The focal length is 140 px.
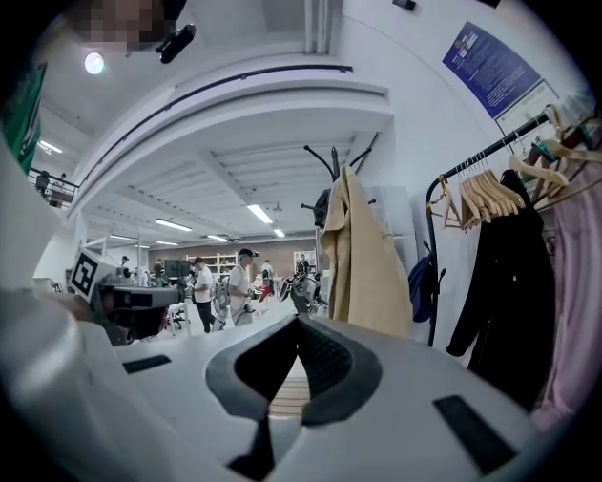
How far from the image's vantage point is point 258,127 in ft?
3.35

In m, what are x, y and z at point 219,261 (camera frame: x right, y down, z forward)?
(-2.704, 0.696, 4.413)

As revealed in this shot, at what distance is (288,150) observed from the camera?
166.2 cm

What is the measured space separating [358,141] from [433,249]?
1525mm

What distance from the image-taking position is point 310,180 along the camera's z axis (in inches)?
96.87

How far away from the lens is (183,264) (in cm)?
435.2

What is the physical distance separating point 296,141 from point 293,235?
10.586 feet

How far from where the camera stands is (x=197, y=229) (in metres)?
3.97

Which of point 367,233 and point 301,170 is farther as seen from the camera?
point 301,170

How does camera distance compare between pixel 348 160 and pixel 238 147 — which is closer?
pixel 238 147

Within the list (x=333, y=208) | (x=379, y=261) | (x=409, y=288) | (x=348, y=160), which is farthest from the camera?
(x=348, y=160)

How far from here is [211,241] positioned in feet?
15.11

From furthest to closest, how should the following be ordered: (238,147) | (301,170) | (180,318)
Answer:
1. (180,318)
2. (301,170)
3. (238,147)

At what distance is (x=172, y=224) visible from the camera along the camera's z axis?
3.01 m

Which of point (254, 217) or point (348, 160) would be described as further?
point (254, 217)

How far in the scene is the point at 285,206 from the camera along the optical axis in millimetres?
3495

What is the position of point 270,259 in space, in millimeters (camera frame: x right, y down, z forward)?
(-965, 574, 4476)

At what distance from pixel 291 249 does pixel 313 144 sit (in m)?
3.30

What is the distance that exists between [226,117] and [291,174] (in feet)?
4.60

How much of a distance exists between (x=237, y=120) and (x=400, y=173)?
138.4cm

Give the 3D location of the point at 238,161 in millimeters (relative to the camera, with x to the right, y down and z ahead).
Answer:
(-871, -1102, 1767)

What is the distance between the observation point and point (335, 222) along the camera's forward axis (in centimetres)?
36.8

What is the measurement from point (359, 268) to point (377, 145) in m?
1.55
